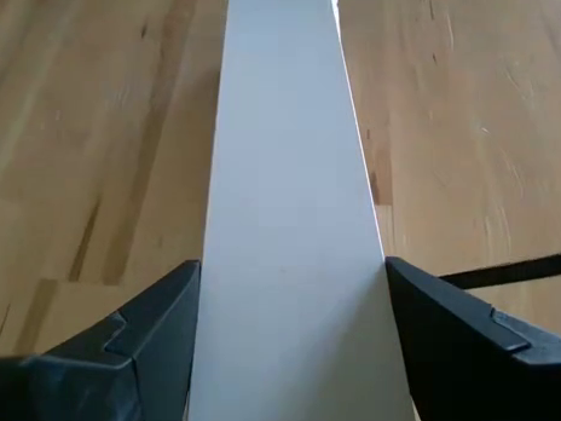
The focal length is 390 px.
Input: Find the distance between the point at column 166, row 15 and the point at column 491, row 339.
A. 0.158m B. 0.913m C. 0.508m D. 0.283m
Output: D
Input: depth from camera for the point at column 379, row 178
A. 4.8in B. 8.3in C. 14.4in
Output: B
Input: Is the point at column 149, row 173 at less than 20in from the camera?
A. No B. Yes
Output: B
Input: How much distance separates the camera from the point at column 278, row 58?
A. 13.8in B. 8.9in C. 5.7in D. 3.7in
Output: C
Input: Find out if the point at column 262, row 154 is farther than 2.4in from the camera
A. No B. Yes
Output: B
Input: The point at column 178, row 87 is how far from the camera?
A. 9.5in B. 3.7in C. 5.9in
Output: A
